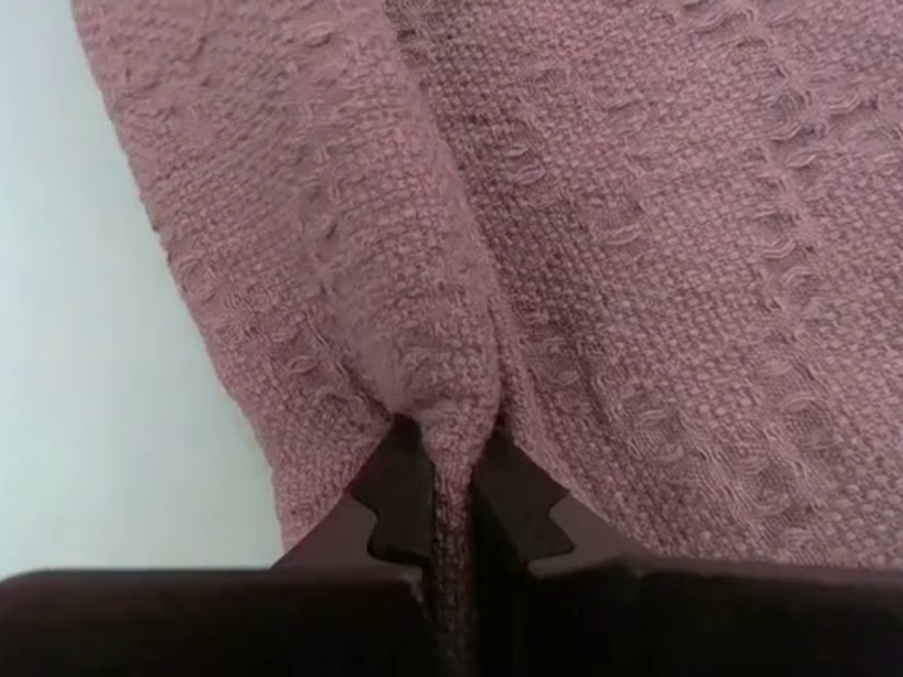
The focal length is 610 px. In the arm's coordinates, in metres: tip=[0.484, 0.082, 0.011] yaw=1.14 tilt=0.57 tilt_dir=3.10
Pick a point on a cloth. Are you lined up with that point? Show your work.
Cloth: pixel (582, 217)
Where the gripper would land: (439, 444)
Error right in the image ≈ 0.030 m
Error up in the image ≈ 0.045 m
Image right, in the arm's axes = (cos(yaw), sin(yaw)) = (cos(1.14), sin(1.14)) = (0.418, 0.909)
Image up, in the arm's axes = (-sin(yaw), cos(yaw)) = (-0.909, 0.418)
Move = error right × image right + error up × image up = 0.030 × (0.418, 0.909) + 0.045 × (-0.909, 0.418) = (-0.028, 0.046) m
Target = tip + move = (0.484, 0.082) + (-0.028, 0.046) = (0.456, 0.128) m
Distance to move = √((-0.028)² + 0.046²) = 0.054 m
Lined up (within 0.02 m)? 0.054 ≥ 0.02, so no
